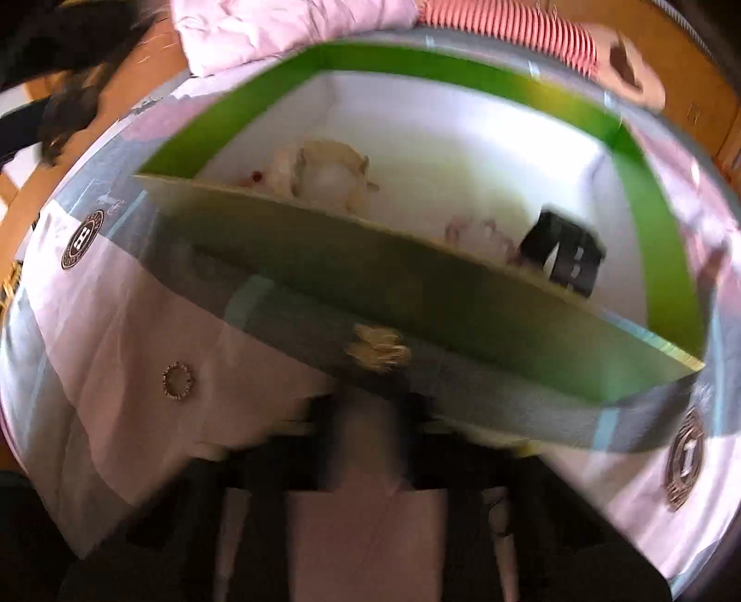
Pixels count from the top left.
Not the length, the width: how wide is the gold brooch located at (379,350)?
2.8 cm

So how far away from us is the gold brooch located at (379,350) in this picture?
13.1 cm

